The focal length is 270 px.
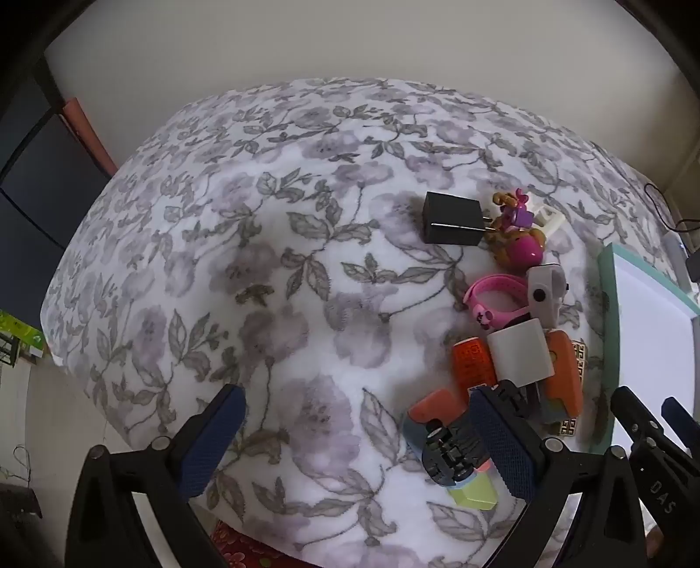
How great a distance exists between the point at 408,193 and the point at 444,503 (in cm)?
27.8

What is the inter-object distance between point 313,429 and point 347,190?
0.745 ft

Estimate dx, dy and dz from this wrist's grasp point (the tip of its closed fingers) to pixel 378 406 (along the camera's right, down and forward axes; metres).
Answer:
(0.017, 0.036, 0.051)

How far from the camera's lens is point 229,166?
0.305 metres

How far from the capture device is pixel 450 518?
14.2 centimetres

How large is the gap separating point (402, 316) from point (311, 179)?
0.182m

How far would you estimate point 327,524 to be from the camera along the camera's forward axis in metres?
0.148

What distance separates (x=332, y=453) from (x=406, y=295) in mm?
134

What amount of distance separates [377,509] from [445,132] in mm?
418

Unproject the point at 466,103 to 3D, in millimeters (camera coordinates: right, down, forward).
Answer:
(190, -347, 331)

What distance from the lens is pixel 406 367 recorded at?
0.627 ft

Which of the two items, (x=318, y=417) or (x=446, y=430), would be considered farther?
(x=318, y=417)

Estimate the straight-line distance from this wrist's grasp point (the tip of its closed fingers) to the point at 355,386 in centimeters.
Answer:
6.2

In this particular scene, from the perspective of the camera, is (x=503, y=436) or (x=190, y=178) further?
(x=190, y=178)

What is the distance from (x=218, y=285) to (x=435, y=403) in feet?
0.693

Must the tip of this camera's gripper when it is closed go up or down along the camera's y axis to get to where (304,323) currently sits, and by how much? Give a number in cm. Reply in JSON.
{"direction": "up", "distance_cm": 2.2}

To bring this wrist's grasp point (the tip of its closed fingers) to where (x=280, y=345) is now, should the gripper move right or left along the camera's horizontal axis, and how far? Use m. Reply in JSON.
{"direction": "left", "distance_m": 0.058}

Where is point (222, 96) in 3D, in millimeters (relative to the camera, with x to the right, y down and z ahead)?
(-330, -526, 453)

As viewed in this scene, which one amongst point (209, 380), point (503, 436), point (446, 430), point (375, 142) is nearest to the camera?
point (503, 436)

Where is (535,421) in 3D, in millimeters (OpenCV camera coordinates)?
(142, 90, 162)

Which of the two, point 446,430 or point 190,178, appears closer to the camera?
point 446,430

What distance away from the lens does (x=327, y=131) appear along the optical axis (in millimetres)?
313

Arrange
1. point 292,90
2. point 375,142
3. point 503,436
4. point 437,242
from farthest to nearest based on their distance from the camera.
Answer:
point 292,90 > point 375,142 > point 437,242 > point 503,436

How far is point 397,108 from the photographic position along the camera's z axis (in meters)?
0.329

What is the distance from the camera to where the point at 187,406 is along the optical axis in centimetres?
19.1

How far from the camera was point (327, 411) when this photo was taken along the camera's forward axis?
0.182 meters

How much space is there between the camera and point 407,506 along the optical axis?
0.492ft
